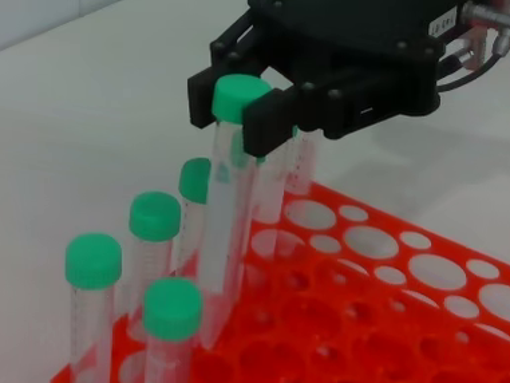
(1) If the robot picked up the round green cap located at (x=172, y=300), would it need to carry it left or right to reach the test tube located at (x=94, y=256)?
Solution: left
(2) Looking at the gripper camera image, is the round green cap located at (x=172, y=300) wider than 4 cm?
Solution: no
